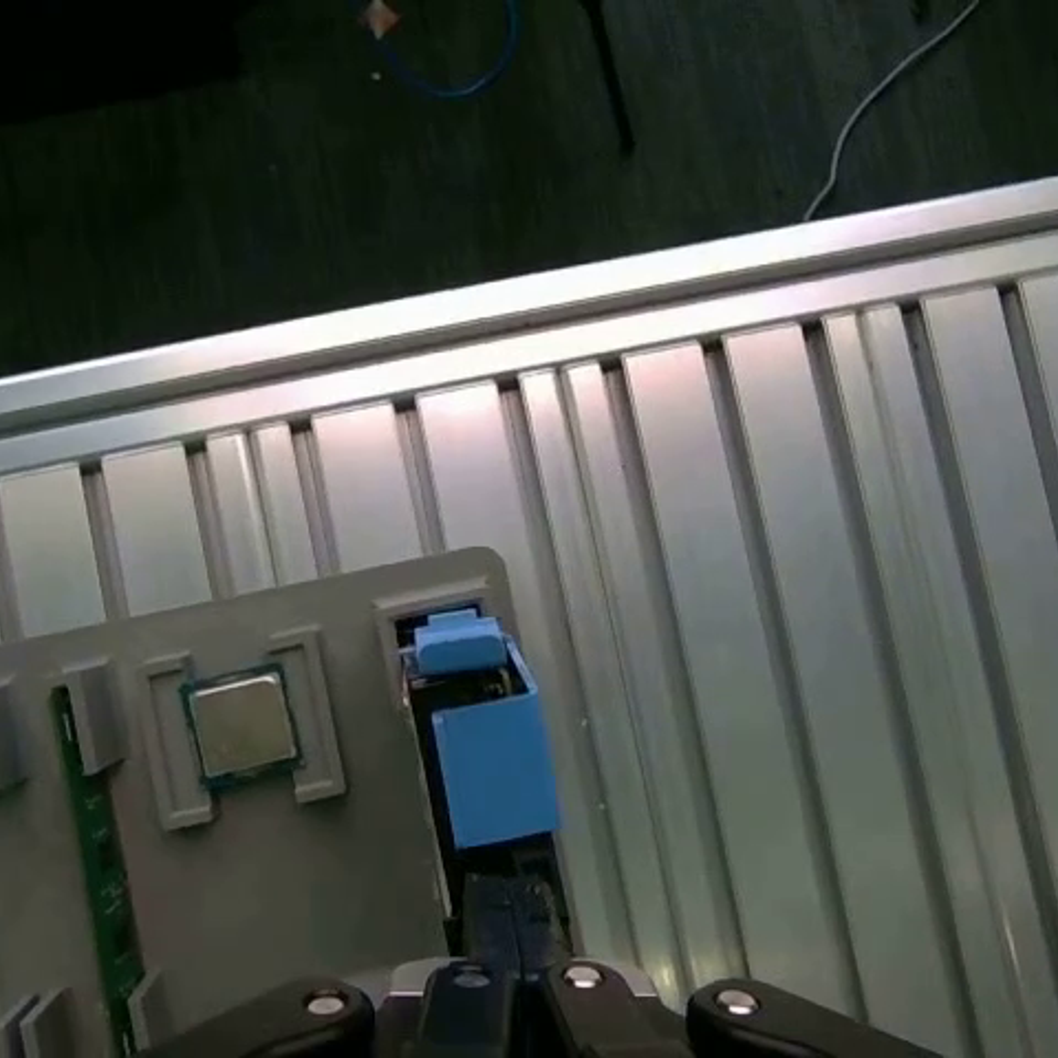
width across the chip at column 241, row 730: 3.2cm
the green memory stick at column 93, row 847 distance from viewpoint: 28.9cm
